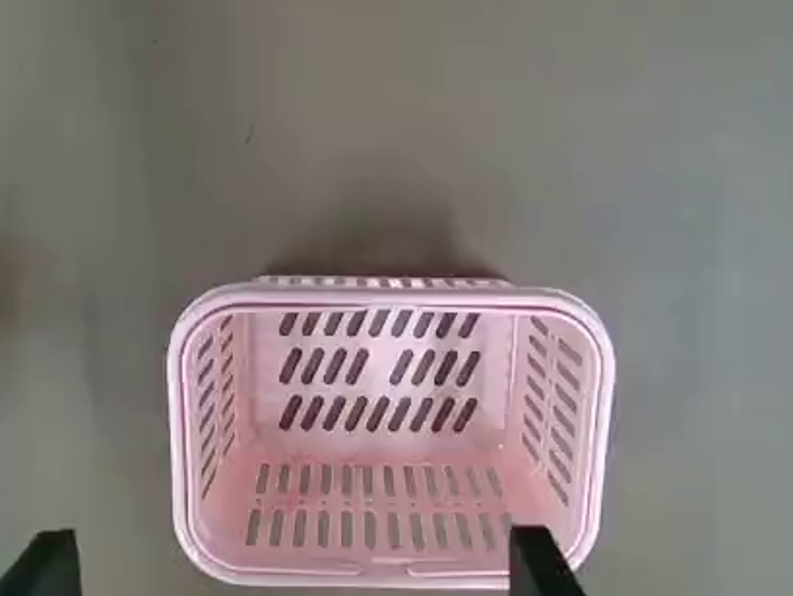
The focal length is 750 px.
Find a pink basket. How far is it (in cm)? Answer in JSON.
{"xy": [367, 426], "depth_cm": 63.1}
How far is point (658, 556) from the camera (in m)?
0.650
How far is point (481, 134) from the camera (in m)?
0.578
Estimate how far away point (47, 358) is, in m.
0.624
